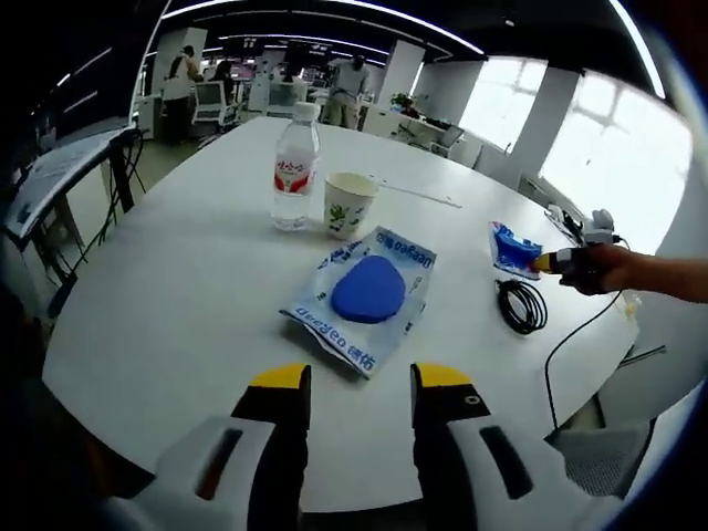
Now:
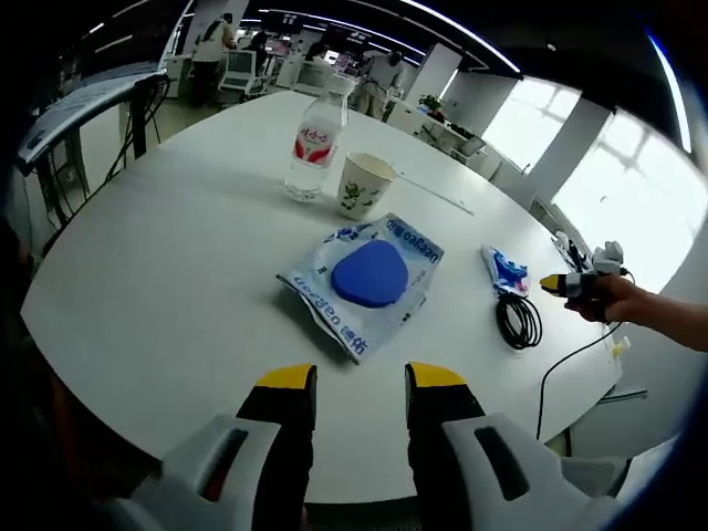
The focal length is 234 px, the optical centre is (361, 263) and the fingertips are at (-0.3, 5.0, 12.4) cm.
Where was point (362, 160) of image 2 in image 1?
[341, 182]
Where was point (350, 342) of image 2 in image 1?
[358, 360]
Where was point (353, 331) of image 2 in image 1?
[359, 349]
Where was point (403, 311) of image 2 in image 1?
[404, 321]
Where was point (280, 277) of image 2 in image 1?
[283, 311]
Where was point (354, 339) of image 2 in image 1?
[361, 356]
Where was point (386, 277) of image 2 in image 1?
[383, 290]
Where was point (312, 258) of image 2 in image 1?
[310, 286]
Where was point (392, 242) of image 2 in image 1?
[384, 255]
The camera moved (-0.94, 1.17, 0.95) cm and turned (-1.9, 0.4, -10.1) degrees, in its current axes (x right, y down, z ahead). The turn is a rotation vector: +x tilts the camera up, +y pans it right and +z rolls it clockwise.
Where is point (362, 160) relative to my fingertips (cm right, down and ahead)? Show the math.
Same point in image 1: (341, 182)
Lens distortion: too large to triangulate
Depth: about 29.8 cm
Right of the camera: about 0.1 cm
Down from the camera: about -14.0 cm
Offset = (right, down, depth) - fingertips = (0.1, -14.0, 29.8) - (-0.3, 5.0, 12.4) = (0.4, -19.0, 17.4) cm
Would the fingertips close on that exact spot? no
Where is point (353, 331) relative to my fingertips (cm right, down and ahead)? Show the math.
Same point in image 1: (359, 349)
Lens distortion: small
With the camera's turn undone = (359, 349) rotated by (1.9, -0.4, 10.1) degrees = (343, 339)
Shift in x = 343 - 353 = -10 px
Pixels from centre = 343 - 361 = -18 px
Depth = (focal length * move right - pixels from centre * move ahead) / shift = (234 * (-0.94) - (-18) * 0.95) / (-10) = (-219.96 - (-17.1)) / (-10) = -202.86 / (-10) = 20.3 cm
Right of the camera: about -0.7 cm
Down from the camera: about 6.1 cm
Offset = (right, down, depth) - fingertips = (-0.7, 6.1, 20.3) - (-0.3, 5.0, 12.4) = (-0.4, 1.1, 7.9) cm
Would the fingertips close on that exact spot? no
